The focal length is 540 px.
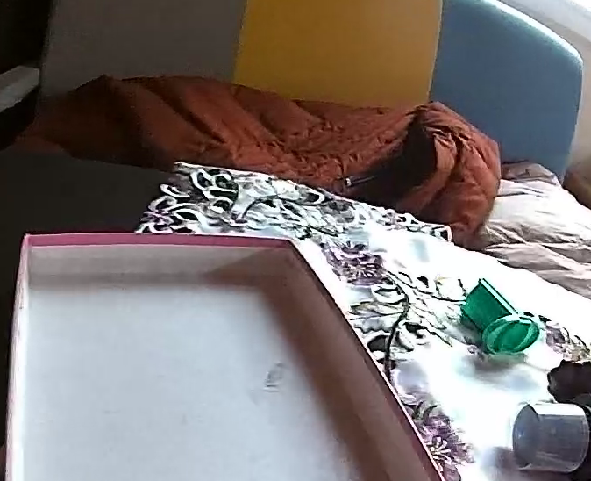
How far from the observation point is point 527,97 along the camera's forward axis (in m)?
1.062

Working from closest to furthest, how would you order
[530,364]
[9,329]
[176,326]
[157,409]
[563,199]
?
1. [157,409]
2. [9,329]
3. [176,326]
4. [530,364]
5. [563,199]

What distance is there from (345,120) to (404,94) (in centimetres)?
20.8

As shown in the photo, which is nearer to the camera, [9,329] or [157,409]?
[157,409]

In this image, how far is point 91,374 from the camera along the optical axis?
0.850 ft

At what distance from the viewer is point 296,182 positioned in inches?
28.36

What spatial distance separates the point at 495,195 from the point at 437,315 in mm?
487

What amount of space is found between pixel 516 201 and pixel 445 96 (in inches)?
11.12

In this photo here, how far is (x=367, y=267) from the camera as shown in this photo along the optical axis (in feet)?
1.518

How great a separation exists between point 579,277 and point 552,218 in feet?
0.424

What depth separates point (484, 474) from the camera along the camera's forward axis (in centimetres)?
28.1

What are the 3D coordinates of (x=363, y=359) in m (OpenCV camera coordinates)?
(0.039, 0.064, 0.295)

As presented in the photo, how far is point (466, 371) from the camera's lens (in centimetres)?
37.0

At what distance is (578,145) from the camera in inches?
54.47

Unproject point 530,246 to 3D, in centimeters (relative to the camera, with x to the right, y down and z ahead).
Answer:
(35.5, -1.2, 76.0)

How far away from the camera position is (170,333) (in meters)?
0.305

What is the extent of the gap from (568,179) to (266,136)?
3.148 feet

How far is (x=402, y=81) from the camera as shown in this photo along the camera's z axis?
1020mm

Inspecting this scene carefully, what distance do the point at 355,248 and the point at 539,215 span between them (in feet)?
1.574

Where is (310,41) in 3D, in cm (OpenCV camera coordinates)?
(4.8, -38.0, 98.7)

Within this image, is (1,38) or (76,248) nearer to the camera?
(76,248)

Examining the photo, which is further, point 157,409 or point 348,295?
point 348,295

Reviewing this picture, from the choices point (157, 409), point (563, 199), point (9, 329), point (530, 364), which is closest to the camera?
point (157, 409)
